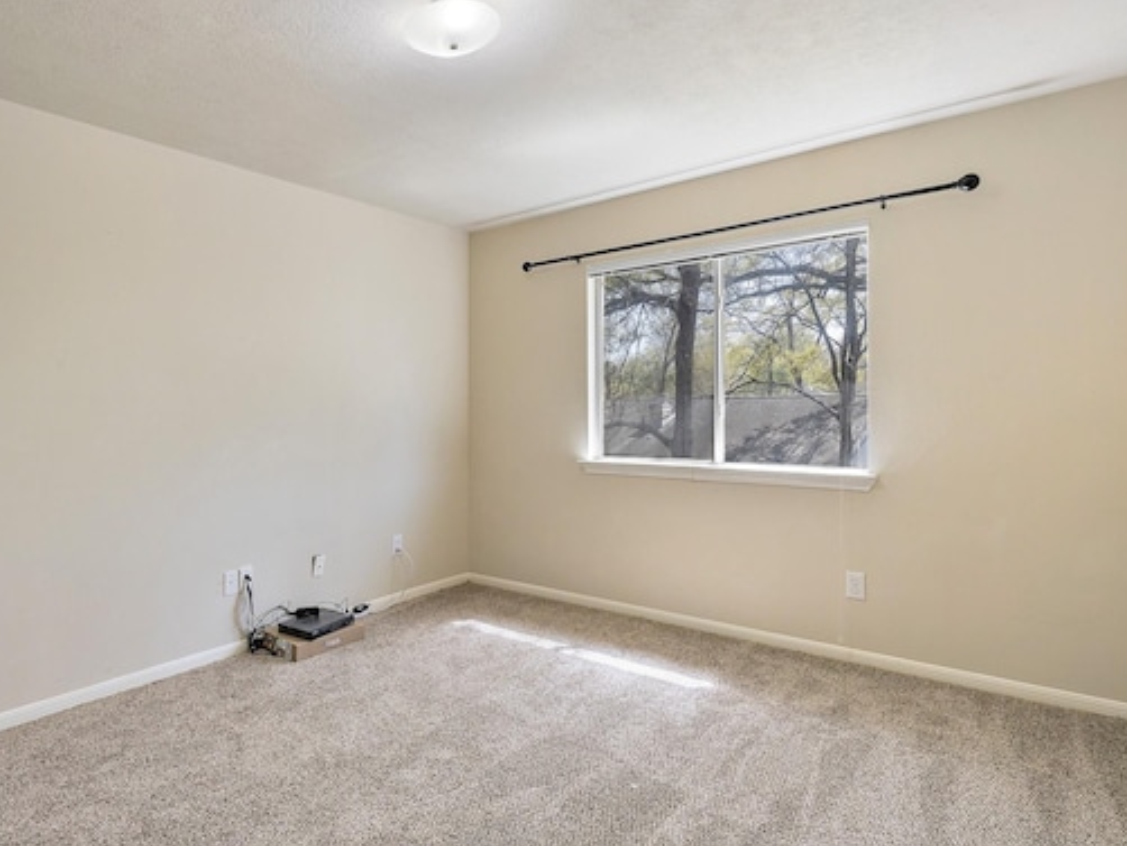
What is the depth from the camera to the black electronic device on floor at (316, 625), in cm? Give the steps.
Edges: (277, 626), (354, 621)
Physical span parallel to the image plane ≈ 37.2 cm
Span in pixels = √((354 − 277)² + (626 − 621)²) = 77 px
Focal length ≈ 690 px
Depth = focal length × physical span / span in pixels = 690 × 37.2 / 77 = 333.4 cm
